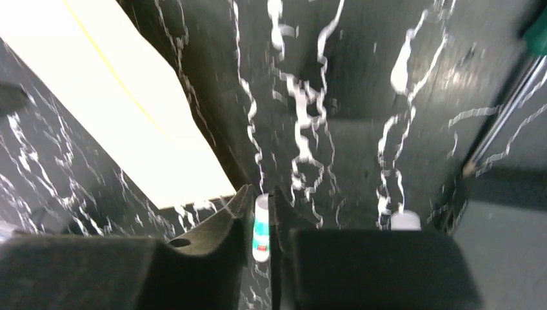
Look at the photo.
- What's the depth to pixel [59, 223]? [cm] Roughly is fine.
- 43 centimetres
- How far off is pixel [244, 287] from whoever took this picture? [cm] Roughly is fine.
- 36 centimetres
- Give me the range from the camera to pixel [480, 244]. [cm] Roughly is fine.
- 17 centimetres
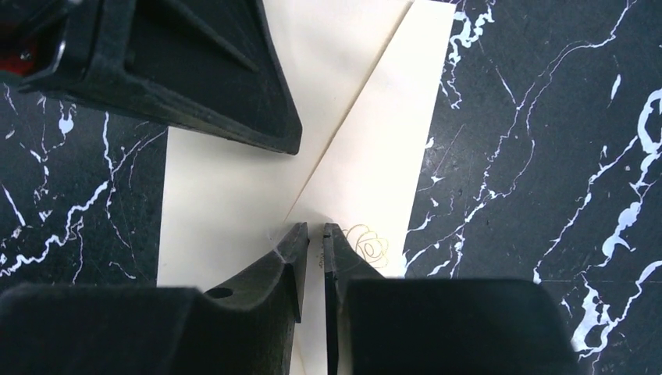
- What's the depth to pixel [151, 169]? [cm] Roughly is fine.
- 15 centimetres
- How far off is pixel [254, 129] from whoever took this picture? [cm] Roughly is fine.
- 11 centimetres
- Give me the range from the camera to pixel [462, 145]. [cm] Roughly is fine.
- 15 centimetres
